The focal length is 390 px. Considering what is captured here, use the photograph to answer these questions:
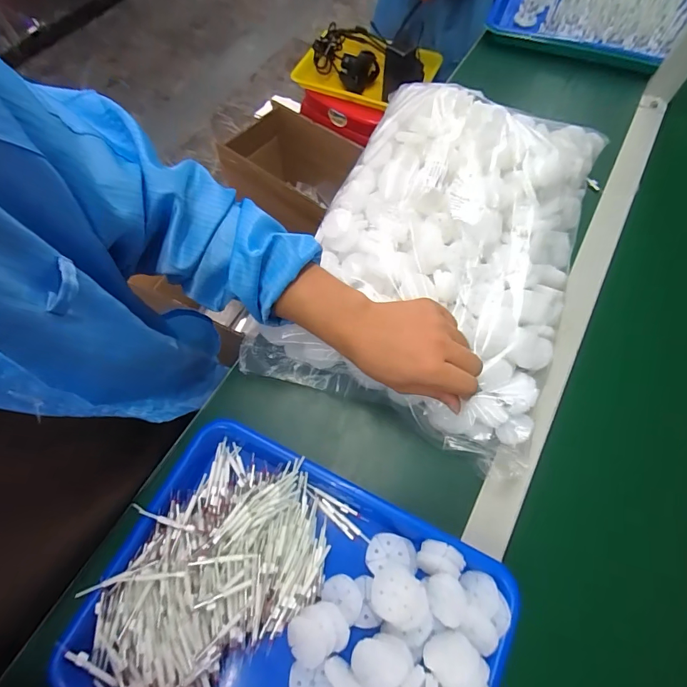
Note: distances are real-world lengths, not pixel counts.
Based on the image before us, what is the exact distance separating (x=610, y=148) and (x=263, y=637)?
0.834 meters

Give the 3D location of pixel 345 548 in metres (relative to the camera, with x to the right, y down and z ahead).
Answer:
(0.002, 0.218, 0.417)

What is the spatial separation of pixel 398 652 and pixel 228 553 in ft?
0.528

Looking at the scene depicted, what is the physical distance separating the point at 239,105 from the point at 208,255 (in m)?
1.529

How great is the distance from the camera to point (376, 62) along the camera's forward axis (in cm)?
96.0

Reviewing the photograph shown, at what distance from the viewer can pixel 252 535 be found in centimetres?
35.1

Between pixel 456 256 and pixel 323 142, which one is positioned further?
pixel 323 142

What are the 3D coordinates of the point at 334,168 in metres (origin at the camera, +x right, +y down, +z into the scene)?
(-0.023, -0.447, 1.003)

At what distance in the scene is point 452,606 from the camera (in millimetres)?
330

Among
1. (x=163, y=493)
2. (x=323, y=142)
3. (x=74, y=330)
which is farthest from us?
(x=323, y=142)

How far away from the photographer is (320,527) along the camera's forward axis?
0.375 meters

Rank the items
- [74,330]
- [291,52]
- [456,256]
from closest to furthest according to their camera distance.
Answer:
1. [74,330]
2. [456,256]
3. [291,52]

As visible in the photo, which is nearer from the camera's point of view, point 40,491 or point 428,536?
point 40,491

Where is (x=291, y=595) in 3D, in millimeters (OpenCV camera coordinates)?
(-46, 222, 345)

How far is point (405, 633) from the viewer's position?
327 mm

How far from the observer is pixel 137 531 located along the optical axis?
357 mm

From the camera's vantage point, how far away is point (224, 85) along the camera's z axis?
5.676 feet

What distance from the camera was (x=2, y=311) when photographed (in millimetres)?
217

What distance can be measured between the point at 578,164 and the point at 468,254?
211 mm

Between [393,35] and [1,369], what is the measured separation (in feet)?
4.249

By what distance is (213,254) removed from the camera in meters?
0.356

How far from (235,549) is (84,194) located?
0.983ft
